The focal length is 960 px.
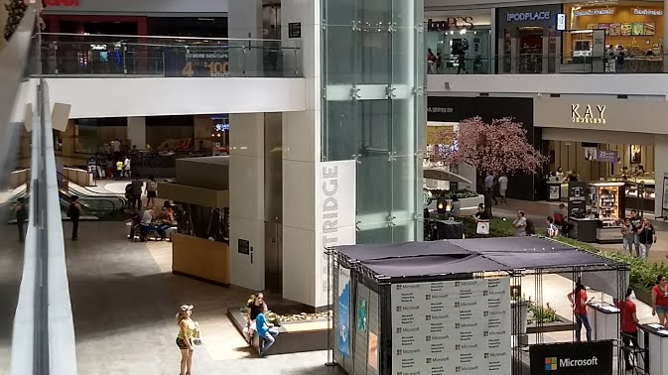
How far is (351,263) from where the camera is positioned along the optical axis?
14.8m

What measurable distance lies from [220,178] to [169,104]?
4.94 m

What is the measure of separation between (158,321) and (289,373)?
3793mm

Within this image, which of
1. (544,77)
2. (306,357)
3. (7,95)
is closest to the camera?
(7,95)

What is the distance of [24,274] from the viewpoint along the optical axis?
2.11 m

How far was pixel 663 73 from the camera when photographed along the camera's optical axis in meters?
28.5

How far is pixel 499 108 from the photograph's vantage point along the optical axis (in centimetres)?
3373

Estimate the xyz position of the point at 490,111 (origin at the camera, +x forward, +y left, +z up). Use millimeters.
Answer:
(34052, -5597, 2714)

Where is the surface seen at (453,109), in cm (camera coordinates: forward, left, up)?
(3517, -439, 288)

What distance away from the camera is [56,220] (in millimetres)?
3010

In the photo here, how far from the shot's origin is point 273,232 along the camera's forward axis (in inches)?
810

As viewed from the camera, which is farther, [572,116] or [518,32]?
[518,32]

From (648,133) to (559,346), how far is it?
56.2 ft

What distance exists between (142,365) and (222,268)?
6.07m

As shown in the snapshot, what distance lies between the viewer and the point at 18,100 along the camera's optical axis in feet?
9.52

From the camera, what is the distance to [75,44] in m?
15.7

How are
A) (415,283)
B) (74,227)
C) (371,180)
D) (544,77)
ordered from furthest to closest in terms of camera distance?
(544,77)
(74,227)
(371,180)
(415,283)

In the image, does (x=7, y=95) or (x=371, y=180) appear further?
(x=371, y=180)

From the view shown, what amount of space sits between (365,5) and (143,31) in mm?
29165

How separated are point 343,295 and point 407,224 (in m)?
5.11

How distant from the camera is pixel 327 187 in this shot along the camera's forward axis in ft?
62.9

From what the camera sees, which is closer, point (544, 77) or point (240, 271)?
point (240, 271)

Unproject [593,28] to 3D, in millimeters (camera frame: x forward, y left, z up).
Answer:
(37869, -10344, 6358)
